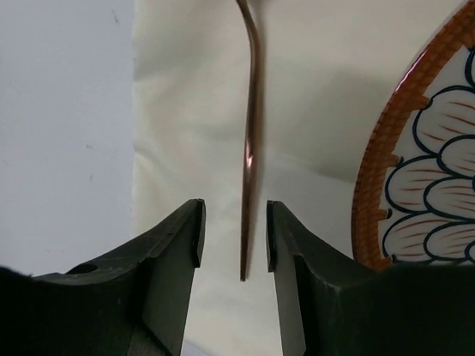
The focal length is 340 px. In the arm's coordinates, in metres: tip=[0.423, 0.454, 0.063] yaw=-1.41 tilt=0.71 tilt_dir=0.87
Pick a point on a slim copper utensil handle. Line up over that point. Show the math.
Slim copper utensil handle: at (249, 150)
Going straight down, the gripper lands at: (268, 181)
Gap right in the picture ≈ -0.011 m
Gap up in the picture ≈ 0.016 m
Picture right, in the arm's axes = (cos(yaw), sin(yaw)) = (cos(-1.41), sin(-1.41)) = (0.160, -0.987)
Picture up, in the arm's axes = (-sin(yaw), cos(yaw)) = (0.987, 0.160)
Move = gap right × picture right + gap up × picture up = -0.011 × (0.160, -0.987) + 0.016 × (0.987, 0.160) = (0.014, 0.013) m
Target = tip + move = (0.423, 0.454) + (0.014, 0.013) = (0.437, 0.467) m
Distance to move = √(0.014² + 0.013²) = 0.019 m
Already lined up (within 0.02 m)? 0.019 < 0.02, so yes
